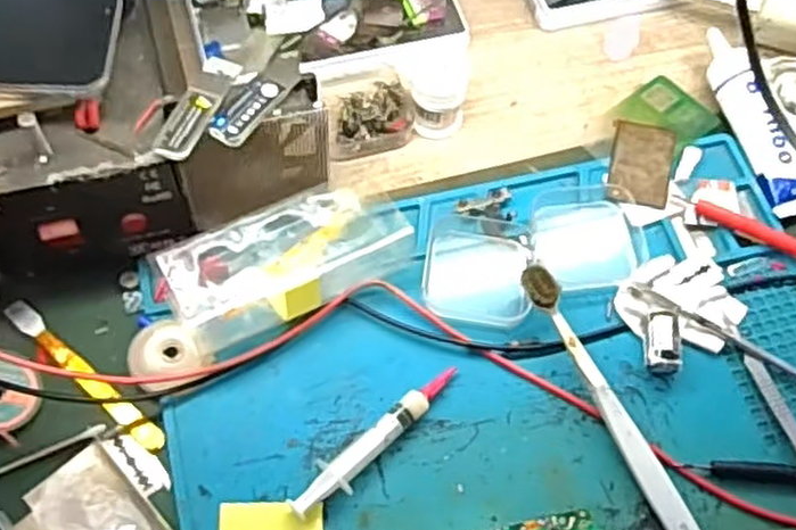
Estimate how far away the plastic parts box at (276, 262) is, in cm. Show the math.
Opposite edges: (172, 315), (403, 216)
Physical span ≈ 14.0 cm
Span in the image = √((403 - 172)² + (315 - 216)²) = 251 px
Focal length ≈ 800 px
Depth = focal length · physical span / span in the image = 800 · 14.0 / 251 = 44.6 cm
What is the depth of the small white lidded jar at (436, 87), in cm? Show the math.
Opposite edges: (442, 49), (441, 139)
Physical span ≈ 5.6 cm
Span in the image = √((442 - 441)² + (139 - 49)²) = 90 px
Depth = focal length · physical span / span in the image = 800 · 5.6 / 90 = 49.8 cm
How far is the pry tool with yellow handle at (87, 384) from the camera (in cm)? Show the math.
Opposite edges: (10, 305), (163, 449)
Physical span ≈ 11.5 cm
Span in the image = √((163 - 10)² + (449 - 305)²) = 210 px
Depth = focal length · physical span / span in the image = 800 · 11.5 / 210 = 43.8 cm
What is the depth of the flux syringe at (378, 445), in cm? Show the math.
Opposite edges: (296, 516), (451, 368)
Physical span ≈ 11.2 cm
Span in the image = √((451 - 296)² + (516 - 368)²) = 214 px
Depth = focal length · physical span / span in the image = 800 · 11.2 / 214 = 41.9 cm
